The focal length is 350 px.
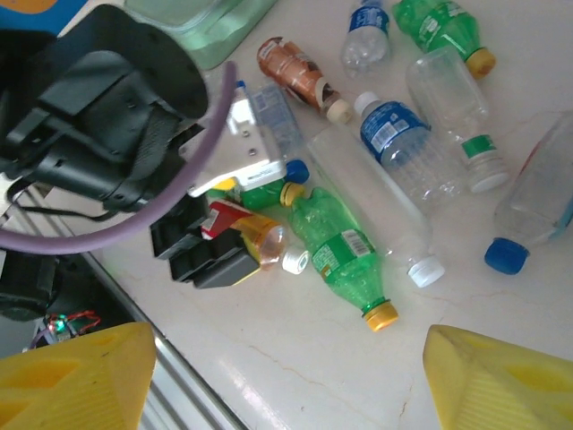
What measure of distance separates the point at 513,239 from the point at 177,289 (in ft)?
1.277

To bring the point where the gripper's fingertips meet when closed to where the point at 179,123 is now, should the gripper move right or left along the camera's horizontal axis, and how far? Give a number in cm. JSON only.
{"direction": "left", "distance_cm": 5.9}

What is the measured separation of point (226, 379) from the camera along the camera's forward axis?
0.397 m

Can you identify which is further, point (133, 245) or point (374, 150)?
point (133, 245)

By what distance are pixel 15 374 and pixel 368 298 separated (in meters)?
0.302

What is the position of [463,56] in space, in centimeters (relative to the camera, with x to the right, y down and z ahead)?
(20.5, -18.1, 39.9)

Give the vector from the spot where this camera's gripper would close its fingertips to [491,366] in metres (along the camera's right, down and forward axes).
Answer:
(0.039, -0.004, -0.025)

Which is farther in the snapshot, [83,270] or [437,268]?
[83,270]

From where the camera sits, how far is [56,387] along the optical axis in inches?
2.40

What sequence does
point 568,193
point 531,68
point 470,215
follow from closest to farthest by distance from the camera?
point 568,193, point 470,215, point 531,68

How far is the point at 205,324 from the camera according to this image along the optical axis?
0.433 m

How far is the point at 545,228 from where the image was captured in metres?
0.305

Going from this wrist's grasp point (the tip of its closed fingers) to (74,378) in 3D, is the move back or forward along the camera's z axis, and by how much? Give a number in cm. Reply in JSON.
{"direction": "back", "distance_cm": 3.0}

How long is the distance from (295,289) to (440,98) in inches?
10.51

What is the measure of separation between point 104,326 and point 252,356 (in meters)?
0.223

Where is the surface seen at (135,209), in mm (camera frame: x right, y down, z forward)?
(-106, -4, 250)

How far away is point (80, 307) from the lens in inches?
18.89

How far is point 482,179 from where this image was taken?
13.74 inches

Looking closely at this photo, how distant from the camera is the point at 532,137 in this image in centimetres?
37.9

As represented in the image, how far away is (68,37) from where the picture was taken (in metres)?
0.173

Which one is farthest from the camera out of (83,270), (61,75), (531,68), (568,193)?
(83,270)

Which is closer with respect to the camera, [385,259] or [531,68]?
[385,259]

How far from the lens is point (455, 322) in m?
0.338

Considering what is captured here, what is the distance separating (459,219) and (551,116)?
15.5 cm

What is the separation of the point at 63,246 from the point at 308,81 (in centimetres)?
38.2

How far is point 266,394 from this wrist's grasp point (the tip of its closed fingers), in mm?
324

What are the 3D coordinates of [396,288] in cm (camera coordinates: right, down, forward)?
(11.7, 7.7, 37.0)
